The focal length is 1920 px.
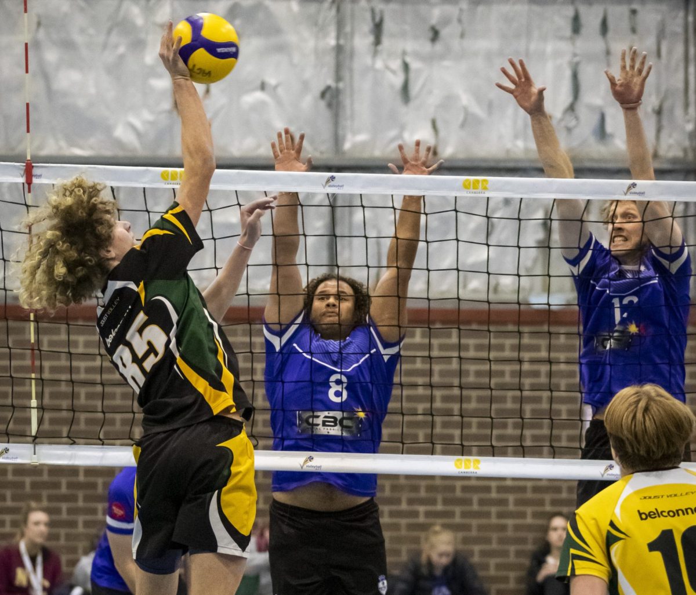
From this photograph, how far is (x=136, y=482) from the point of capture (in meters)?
6.63

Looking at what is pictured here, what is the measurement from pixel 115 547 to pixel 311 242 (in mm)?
9122

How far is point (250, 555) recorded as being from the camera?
1595 centimetres

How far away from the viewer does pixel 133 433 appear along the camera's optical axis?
17625 millimetres

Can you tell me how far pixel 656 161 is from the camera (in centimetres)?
1920

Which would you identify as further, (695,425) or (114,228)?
(114,228)

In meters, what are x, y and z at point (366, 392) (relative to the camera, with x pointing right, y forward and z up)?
(0.09, 9.12, -0.45)

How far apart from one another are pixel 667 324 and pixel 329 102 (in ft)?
34.3

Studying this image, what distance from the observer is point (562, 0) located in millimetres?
19312

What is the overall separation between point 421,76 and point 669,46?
2.55 meters

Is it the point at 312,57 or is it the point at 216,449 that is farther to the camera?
the point at 312,57

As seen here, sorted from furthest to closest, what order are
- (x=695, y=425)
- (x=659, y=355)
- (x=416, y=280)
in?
(x=416, y=280) → (x=659, y=355) → (x=695, y=425)

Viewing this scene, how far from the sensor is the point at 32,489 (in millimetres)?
18031

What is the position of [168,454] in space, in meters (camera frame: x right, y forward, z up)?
(-0.60, 6.36, -0.52)

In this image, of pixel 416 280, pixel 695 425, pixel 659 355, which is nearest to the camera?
pixel 695 425

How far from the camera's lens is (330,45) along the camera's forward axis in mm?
19187

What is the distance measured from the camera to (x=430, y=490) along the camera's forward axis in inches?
707

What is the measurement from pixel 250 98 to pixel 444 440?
399 centimetres

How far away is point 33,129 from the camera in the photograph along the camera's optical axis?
19156mm

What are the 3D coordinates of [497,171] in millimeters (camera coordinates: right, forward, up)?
(1486, 19062, 1250)

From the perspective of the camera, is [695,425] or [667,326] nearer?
[695,425]

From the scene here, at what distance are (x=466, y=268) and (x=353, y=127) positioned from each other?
185 centimetres

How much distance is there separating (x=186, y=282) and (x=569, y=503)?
38.6ft
